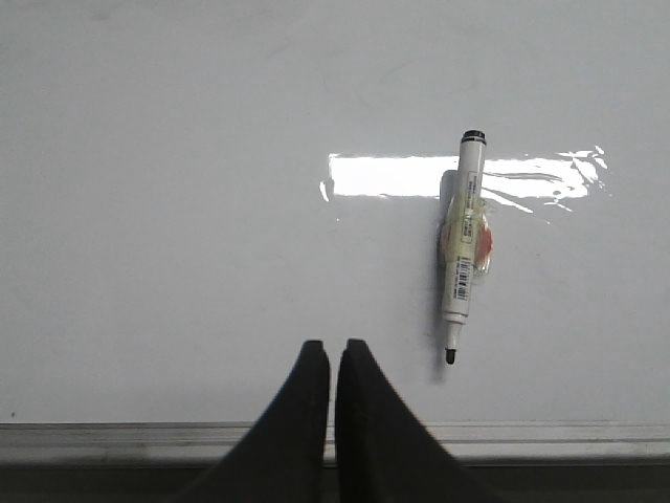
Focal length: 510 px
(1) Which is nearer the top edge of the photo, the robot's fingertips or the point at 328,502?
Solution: the robot's fingertips
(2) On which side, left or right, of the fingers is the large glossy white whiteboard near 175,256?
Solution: left
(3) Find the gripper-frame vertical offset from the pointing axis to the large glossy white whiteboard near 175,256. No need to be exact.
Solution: 5 centimeters down
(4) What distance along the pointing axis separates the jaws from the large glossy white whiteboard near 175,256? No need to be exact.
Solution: 18 centimeters
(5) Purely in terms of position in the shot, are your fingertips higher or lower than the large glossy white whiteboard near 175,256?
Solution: lower
